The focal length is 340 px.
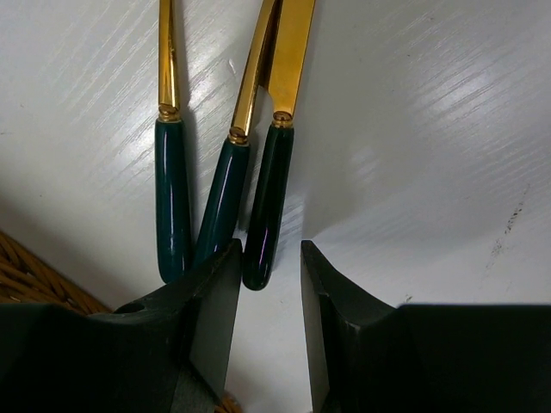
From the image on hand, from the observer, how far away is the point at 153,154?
0.451 ft

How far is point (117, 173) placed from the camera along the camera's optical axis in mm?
143

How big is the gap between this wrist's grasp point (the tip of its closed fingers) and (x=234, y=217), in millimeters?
22

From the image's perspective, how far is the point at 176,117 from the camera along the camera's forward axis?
12.4cm

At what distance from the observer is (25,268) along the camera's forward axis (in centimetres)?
16.8

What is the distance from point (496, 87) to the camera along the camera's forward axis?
11.4 cm

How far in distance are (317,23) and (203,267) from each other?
0.086 metres

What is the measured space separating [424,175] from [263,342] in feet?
0.428

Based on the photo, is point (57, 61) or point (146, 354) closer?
point (146, 354)

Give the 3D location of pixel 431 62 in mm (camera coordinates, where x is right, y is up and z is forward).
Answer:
(49, 47, 111)

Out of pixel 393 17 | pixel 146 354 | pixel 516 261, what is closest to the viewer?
pixel 146 354

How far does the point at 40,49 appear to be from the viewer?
11.9cm

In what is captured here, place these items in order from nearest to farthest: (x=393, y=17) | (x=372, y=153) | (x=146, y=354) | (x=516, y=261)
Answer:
(x=146, y=354) < (x=393, y=17) < (x=372, y=153) < (x=516, y=261)

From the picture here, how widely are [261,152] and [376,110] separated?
46mm

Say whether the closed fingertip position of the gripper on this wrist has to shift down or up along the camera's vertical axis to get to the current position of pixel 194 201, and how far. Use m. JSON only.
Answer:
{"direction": "up", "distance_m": 0.020}

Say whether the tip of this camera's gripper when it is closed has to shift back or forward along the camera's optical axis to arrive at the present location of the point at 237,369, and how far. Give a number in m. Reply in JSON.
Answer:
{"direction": "forward", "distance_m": 0.063}

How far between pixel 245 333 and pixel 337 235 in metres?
0.086

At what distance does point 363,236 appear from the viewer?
15.0cm

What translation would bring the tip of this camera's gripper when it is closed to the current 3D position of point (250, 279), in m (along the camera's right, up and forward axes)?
(-0.009, -0.014, 0.000)

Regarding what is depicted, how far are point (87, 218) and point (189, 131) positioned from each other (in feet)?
0.233

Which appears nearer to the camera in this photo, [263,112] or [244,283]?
[263,112]

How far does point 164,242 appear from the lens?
0.471 feet

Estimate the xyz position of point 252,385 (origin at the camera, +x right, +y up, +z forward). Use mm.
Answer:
(-20, -120, 221)

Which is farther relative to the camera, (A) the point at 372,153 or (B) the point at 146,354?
(A) the point at 372,153

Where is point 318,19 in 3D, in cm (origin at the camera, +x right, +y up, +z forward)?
(1.1, 5.9, 10.7)

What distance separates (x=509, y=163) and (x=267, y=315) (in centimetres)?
13.4

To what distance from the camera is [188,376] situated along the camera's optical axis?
0.075 metres
